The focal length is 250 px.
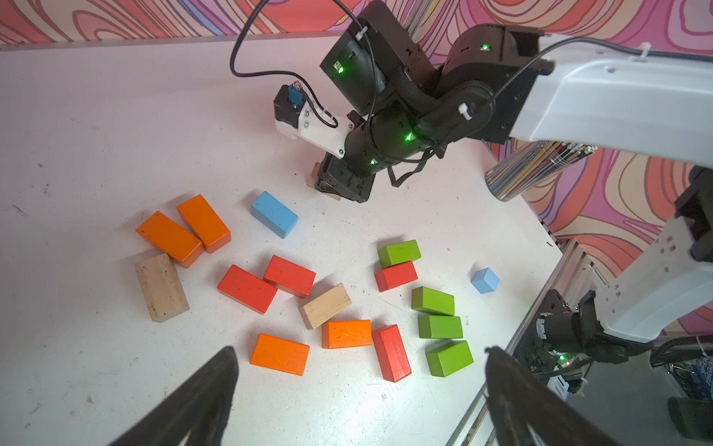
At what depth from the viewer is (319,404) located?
0.297m

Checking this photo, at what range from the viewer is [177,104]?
0.370 meters

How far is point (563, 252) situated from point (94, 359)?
856 millimetres

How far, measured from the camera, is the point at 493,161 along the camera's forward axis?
642mm

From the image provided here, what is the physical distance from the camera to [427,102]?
0.217 m

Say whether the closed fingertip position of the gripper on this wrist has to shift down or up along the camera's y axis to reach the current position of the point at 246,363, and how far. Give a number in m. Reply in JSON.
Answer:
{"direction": "down", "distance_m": 0.104}

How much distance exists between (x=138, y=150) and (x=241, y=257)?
0.187m

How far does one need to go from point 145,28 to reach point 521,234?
0.801 metres

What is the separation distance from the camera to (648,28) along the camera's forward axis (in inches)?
17.43

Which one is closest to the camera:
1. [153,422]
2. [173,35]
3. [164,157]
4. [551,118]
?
[153,422]

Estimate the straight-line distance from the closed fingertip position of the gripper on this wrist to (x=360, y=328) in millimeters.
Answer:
238

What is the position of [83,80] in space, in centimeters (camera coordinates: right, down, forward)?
(-36.5, -17.2, 33.1)

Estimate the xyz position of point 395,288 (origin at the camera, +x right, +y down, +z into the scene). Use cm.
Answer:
(5.9, 10.4, 39.5)

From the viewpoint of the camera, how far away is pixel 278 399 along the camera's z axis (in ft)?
0.929

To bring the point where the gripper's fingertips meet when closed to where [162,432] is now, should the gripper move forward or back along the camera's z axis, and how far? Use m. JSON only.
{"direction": "back", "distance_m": 0.035}

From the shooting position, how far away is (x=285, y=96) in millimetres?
285

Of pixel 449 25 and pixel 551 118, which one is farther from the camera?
pixel 449 25

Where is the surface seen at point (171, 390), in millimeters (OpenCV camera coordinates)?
(-189, 163, 252)

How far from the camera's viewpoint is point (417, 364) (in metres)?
0.363

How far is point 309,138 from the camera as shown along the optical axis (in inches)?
11.78

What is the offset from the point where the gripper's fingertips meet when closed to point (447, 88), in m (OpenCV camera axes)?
(0.075, -0.153, 0.115)

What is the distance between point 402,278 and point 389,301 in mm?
41

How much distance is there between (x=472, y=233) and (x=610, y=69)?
1.199 feet

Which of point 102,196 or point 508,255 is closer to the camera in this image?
point 102,196

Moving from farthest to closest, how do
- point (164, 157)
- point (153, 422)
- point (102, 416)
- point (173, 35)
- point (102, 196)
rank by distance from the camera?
1. point (173, 35)
2. point (164, 157)
3. point (102, 196)
4. point (102, 416)
5. point (153, 422)

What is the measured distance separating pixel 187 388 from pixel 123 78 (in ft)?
1.512
